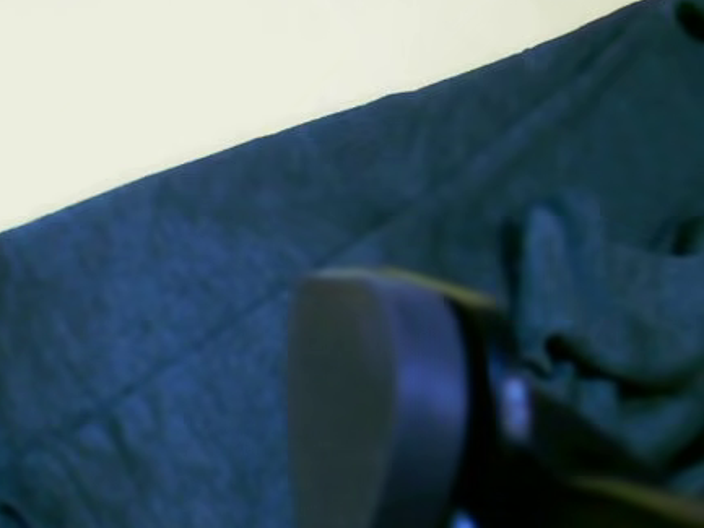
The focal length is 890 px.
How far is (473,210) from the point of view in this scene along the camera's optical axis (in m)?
0.316

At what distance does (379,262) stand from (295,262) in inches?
1.16

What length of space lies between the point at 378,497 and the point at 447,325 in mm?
17

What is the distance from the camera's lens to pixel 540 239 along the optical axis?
307 millimetres

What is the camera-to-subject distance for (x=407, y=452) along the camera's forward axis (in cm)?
8.3

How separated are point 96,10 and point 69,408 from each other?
0.115 meters

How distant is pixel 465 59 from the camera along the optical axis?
0.347 metres

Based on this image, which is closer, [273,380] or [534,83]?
[273,380]

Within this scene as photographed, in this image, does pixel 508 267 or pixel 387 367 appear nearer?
pixel 387 367

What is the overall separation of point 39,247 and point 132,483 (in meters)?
0.062

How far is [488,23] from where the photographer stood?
1.187 feet

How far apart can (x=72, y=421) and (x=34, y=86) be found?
90mm

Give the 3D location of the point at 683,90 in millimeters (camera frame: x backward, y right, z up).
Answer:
(-433, 130, 69)

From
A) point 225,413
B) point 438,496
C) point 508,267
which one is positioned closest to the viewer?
point 438,496

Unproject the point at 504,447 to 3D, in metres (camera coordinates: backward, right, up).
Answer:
(-0.083, 0.013, -0.016)

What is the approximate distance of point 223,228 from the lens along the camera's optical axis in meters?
0.247

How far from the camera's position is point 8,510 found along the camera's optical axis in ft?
0.587

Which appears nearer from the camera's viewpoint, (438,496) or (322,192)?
(438,496)

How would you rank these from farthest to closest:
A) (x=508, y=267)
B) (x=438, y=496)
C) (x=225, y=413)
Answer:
(x=508, y=267)
(x=225, y=413)
(x=438, y=496)

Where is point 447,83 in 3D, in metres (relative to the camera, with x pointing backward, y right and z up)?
(-0.334, 0.029, 0.060)

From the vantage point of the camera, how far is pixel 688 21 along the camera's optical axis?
45.7cm

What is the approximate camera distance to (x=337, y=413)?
0.095m

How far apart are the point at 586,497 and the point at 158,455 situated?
150 millimetres
